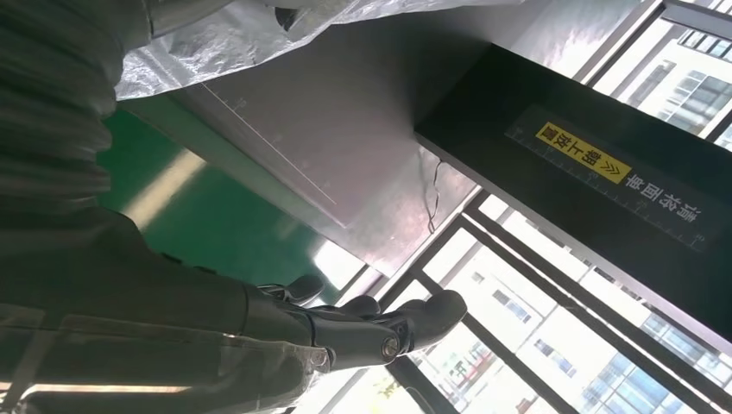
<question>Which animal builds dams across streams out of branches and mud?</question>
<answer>The beaver</answer>
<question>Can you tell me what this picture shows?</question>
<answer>A dark robotic hand, partly wrapped in clear plastic, reaches out near a grey surface and a black panel with a yellow label, with large windows and a green floor behind.</answer>
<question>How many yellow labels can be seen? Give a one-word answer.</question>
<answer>One</answer>
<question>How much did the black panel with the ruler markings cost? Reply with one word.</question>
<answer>Unknown</answer>
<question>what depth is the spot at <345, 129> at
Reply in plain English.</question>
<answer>About 36.5 centimeters from the camera.</answer>
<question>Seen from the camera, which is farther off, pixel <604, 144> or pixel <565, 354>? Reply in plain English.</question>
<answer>That would be pixel <565, 354>.</answer>
